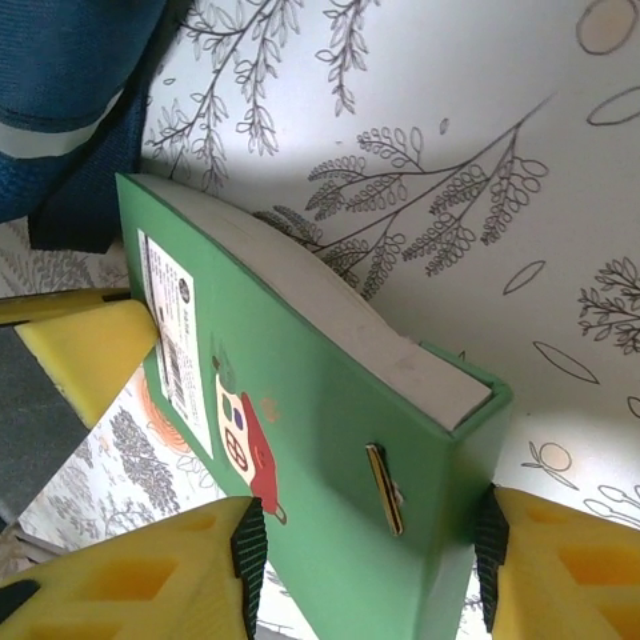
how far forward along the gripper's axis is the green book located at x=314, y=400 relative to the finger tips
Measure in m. roughly 0.013 m
